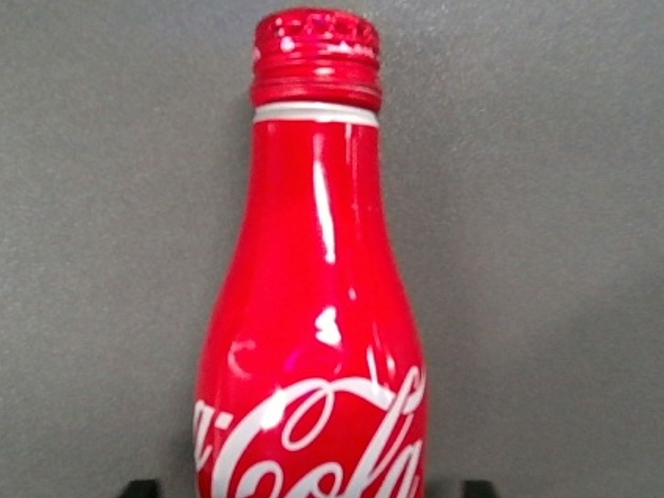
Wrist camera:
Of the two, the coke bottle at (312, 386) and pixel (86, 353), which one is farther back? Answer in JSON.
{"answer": "pixel (86, 353)"}
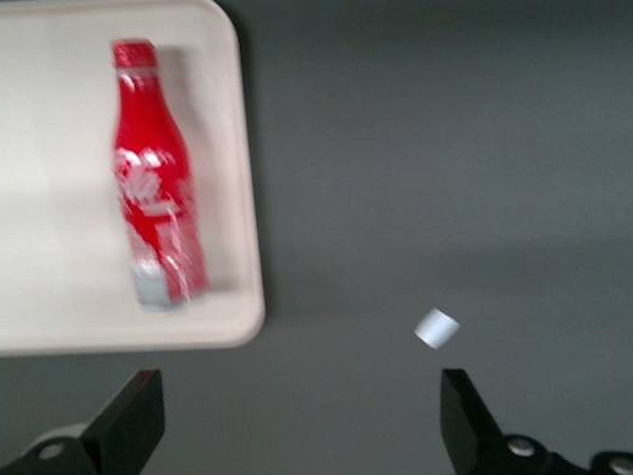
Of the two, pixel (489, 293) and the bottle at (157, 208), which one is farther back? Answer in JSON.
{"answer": "pixel (489, 293)"}
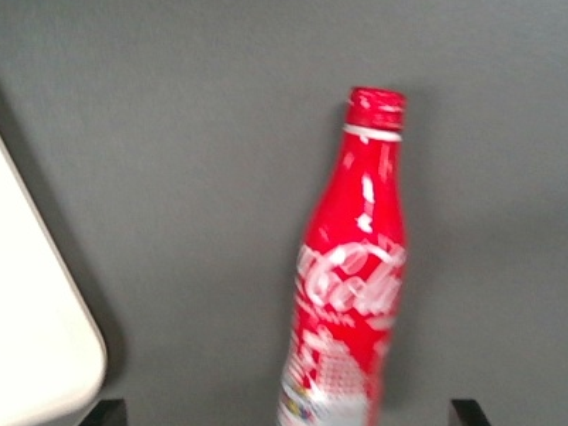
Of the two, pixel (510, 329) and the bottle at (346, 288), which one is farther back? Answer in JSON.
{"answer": "pixel (510, 329)"}
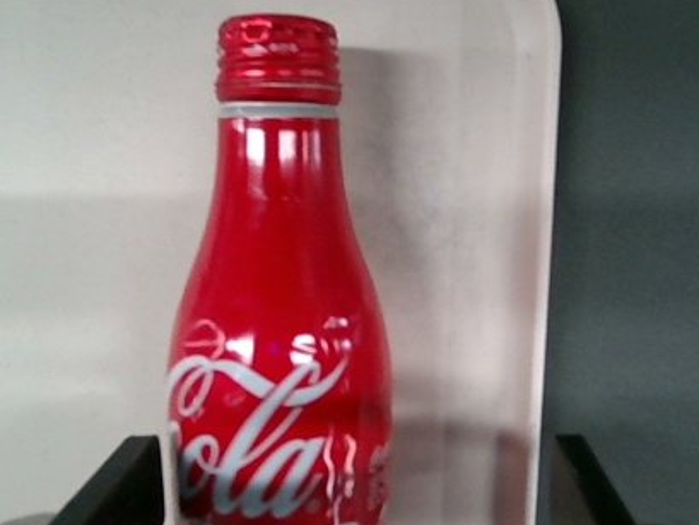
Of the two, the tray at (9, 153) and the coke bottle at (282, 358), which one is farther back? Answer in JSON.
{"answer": "tray"}
